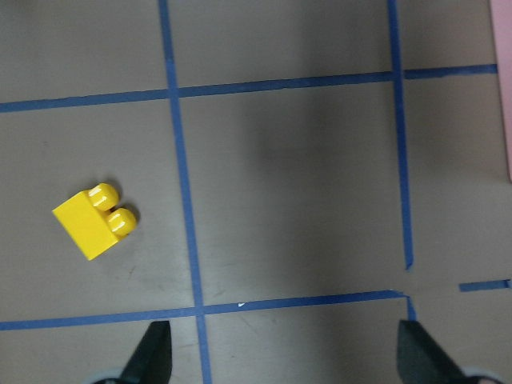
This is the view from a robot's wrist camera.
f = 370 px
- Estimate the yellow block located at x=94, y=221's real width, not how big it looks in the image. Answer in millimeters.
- 59 mm.
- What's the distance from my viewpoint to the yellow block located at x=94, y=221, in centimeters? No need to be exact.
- 38 cm.
